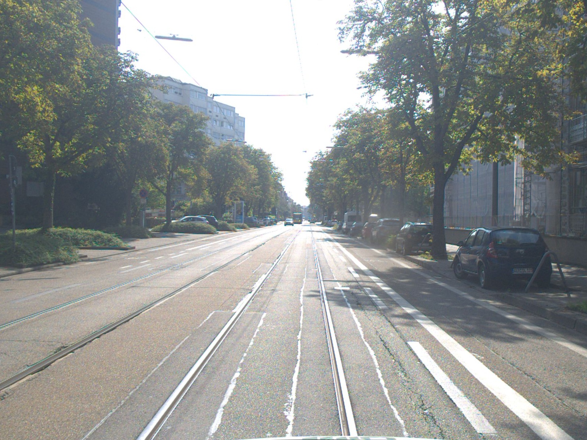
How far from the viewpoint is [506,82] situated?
65.8 ft

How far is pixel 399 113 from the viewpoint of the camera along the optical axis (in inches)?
1031

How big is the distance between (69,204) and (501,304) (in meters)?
50.7

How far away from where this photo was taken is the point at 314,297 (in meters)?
11.8

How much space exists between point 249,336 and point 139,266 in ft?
40.2

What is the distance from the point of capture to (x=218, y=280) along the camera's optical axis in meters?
14.8

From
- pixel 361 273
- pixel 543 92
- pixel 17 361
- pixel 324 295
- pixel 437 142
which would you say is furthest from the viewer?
pixel 437 142

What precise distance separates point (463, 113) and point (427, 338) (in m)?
14.8

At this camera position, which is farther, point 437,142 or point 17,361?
point 437,142

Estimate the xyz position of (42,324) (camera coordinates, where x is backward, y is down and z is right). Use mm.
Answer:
(-8549, 1410, -3545)

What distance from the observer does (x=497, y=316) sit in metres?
10.1

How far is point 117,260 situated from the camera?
22266mm

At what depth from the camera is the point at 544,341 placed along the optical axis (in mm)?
7975

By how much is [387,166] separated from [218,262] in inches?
691

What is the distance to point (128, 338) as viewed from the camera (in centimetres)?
747

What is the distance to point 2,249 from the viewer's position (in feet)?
60.8

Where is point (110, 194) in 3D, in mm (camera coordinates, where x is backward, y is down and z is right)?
(-49151, -2000, -14910)

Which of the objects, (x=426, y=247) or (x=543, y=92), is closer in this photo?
(x=543, y=92)

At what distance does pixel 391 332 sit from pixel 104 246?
21977mm

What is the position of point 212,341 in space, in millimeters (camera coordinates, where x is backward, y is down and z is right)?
(-7595, 1469, -1026)

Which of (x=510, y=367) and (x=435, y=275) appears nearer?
(x=510, y=367)

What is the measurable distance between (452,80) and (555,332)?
527 inches

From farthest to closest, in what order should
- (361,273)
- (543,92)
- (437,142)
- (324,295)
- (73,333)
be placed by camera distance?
(437,142)
(543,92)
(361,273)
(324,295)
(73,333)
